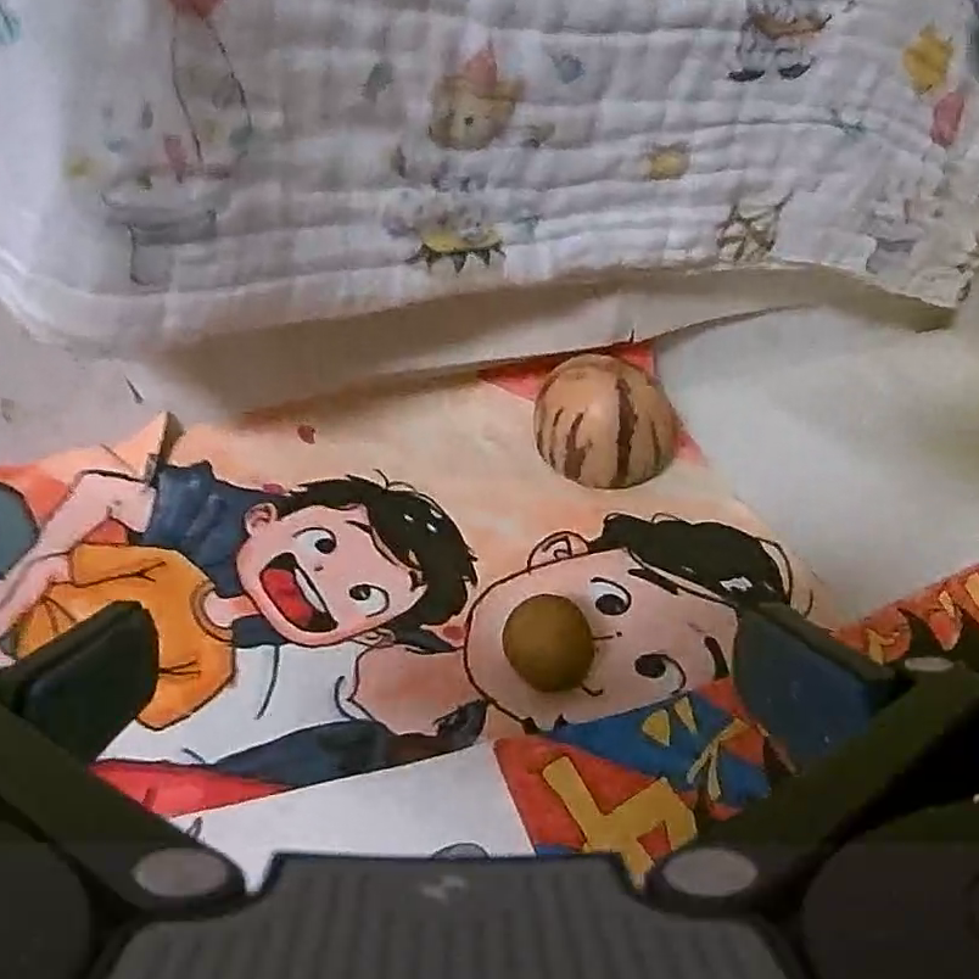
Question: On a crowded shelf, which would be harder to squeeze into a gap, the small round brown fruit located at <548, 641> or the tan striped fruit located at <605, 421>?
Answer: the tan striped fruit

Question: In image coordinates where y increases downward, which object has the smaller y value: the small round brown fruit located at <548, 641> or the tan striped fruit located at <605, 421>?
Answer: the tan striped fruit

Question: If the left arm grips the tan striped fruit located at <605, 421> across its width and the right arm grips the small round brown fruit located at <548, 641> the same way, which arm's gripper is open narrower, right arm or left arm?
Answer: right arm

Question: If y grows downward from the top of the photo, does the tan striped fruit located at <605, 421> have a smaller y than the small round brown fruit located at <548, 641>?
Answer: yes

